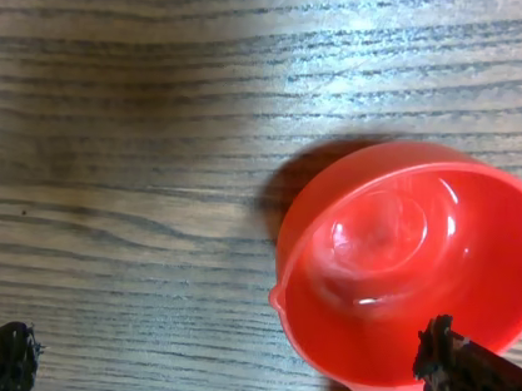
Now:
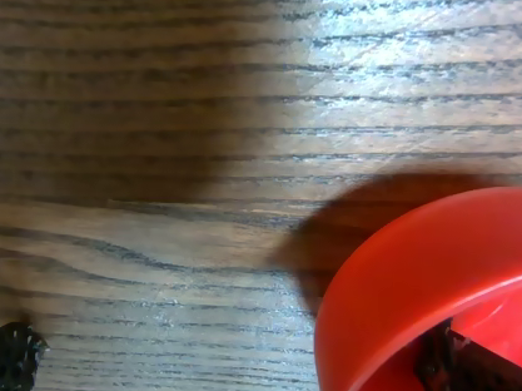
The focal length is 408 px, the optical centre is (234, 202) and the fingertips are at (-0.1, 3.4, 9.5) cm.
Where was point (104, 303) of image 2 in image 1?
[139, 266]
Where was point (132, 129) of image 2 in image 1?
[165, 136]
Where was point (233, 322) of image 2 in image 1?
[234, 281]
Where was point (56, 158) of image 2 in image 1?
[113, 157]
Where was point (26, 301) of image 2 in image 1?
[83, 263]
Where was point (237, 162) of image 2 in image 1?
[237, 159]
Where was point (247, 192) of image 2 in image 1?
[244, 180]
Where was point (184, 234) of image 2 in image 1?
[199, 212]
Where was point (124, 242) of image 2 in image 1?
[157, 218]
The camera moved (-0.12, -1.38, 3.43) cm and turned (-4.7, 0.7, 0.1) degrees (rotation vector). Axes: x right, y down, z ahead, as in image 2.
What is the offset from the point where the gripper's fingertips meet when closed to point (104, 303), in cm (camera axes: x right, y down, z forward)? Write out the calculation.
Same point in image 1: (139, 266)
Lens distortion: small
With the camera's turn undone = (139, 266) rotated by (4.7, -0.7, -0.1) degrees = (135, 232)
Disparity in y = 232 - 303 = -71 px
Pixels from centre = 232 - 202 = 30 px
Depth = (focal length * move down - pixels from centre * move ahead) / disparity = (408 * (-1.38) - 30 * 3.43) / (-71) = (-563.04 - 102.9) / (-71) = -665.94 / (-71) = 9.4 cm
Right of the camera = (x - centre x) * depth / focal length = (104 - 234) * 9.4 / 408 = -3.0 cm
Down from the camera = (y - centre y) * depth / focal length = (303 - 202) * 9.4 / 408 = 2.3 cm
Offset = (right, down, depth) - fingertips = (-3.0, 2.3, 9.4) - (-0.1, 3.4, 9.5) = (-2.9, -1.1, -0.1) cm
Between the fingers? maybe
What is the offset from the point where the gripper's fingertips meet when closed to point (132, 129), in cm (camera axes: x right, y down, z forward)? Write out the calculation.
Same point in image 1: (165, 136)
Lens distortion: small
With the camera's turn undone = (165, 136) rotated by (4.7, -0.7, -0.1) degrees = (158, 101)
Disparity in y = 101 - 129 = -28 px
Pixels from centre = 101 - 202 = -101 px
Depth = (focal length * move down - pixels from centre * move ahead) / disparity = (408 * (-1.38) - (-101) * 3.43) / (-28) = (-563.04 - (-346.43)) / (-28) = -216.61 / (-28) = 7.7 cm
Right of the camera = (x - centre x) * depth / focal length = (132 - 234) * 7.7 / 408 = -1.9 cm
Down from the camera = (y - centre y) * depth / focal length = (129 - 202) * 7.7 / 408 = -1.4 cm
Offset = (right, down, depth) - fingertips = (-1.9, -1.4, 7.7) - (-0.1, 3.4, 9.5) = (-1.8, -4.8, -1.8) cm
Between the fingers? no
